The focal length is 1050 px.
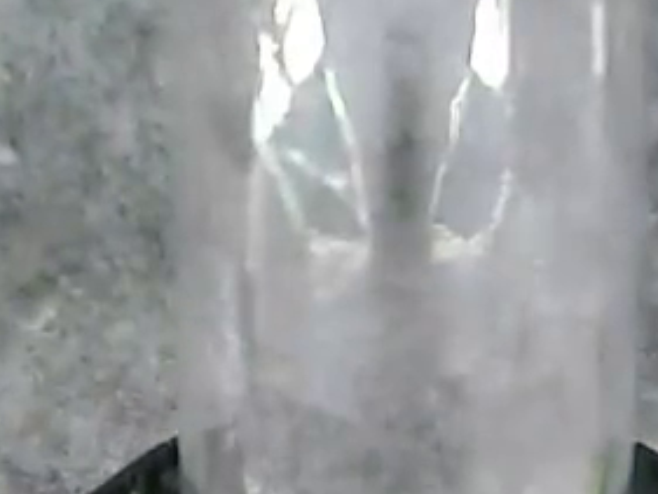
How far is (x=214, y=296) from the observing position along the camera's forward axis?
0.12 metres

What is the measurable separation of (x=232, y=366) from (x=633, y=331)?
0.05 meters

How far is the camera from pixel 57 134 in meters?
0.12

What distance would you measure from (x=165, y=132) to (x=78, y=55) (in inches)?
0.49

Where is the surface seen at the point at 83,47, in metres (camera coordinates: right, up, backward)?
(-0.027, 0.022, -0.121)

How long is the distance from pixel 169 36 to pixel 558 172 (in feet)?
0.15

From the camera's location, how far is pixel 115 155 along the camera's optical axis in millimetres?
124

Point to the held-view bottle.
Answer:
(403, 275)

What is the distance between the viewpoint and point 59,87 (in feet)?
0.40

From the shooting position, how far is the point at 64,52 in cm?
12.1

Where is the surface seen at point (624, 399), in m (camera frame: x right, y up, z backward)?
(0.037, -0.019, -0.130)

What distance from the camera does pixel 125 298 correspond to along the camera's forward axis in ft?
0.42

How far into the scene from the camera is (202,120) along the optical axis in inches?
4.74

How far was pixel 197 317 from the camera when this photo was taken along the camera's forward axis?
12.7 cm
